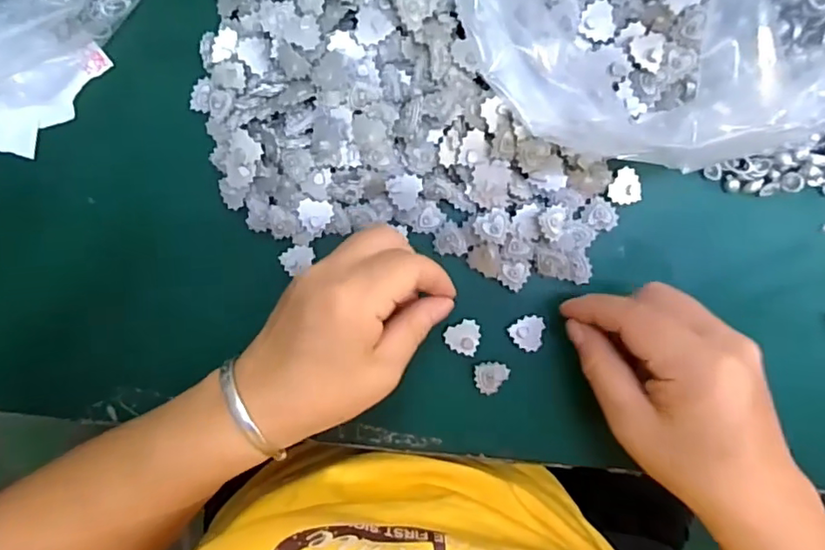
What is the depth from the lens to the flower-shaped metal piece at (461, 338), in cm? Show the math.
Opposite edges: (442, 337), (481, 337)
True size across the view ≈ 2.2 cm
Apparent size = 481 - 442 = 39 px
Focal length ≈ 570 px
Distance = focal length × true size / apparent size = 570 × 2.2 / 39 = 32.2 cm
